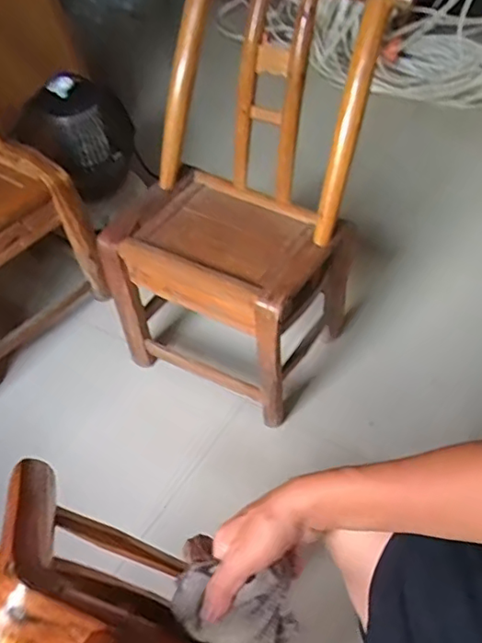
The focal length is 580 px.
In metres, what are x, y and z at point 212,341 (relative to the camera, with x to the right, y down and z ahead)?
(-0.060, 0.046, 1.227)

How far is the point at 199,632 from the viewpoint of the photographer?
1.525ft

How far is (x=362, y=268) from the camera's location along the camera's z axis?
4.483 feet

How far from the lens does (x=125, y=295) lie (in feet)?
3.55

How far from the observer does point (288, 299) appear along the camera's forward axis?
2.907ft

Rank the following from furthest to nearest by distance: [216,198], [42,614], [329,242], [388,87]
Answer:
[388,87] → [216,198] → [329,242] → [42,614]

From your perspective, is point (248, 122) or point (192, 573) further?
point (248, 122)

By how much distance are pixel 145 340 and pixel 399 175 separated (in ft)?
4.02

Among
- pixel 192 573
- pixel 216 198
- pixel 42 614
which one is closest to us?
pixel 42 614

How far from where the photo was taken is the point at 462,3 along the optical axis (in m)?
1.83

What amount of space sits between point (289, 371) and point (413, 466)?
710mm

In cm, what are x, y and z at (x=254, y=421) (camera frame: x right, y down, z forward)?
(2.6, 19.2, 108.0)

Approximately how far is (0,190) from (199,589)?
2.958ft

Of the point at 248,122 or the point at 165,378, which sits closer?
the point at 248,122

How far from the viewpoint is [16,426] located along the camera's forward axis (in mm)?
1140

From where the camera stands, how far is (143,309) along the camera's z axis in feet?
3.68

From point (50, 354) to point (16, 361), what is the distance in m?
0.07

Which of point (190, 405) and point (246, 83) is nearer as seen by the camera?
point (246, 83)

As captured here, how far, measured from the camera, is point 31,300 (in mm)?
1390

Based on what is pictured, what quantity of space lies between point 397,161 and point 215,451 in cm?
128.6

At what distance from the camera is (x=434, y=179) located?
79.16 inches

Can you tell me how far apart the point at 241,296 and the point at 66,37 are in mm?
1054

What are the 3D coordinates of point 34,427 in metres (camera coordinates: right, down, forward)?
(-0.403, 0.210, 1.141)
